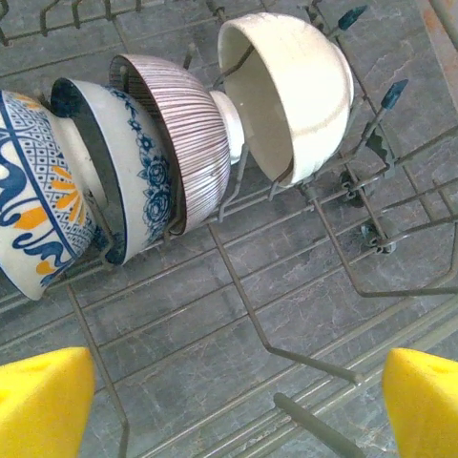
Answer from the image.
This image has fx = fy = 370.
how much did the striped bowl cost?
i can't tell its price from a photo.

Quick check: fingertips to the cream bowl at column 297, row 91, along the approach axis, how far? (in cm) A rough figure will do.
14 centimeters.

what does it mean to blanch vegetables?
boil briefly, then chill in ice water

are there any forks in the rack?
no, none in view

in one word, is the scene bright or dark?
bright

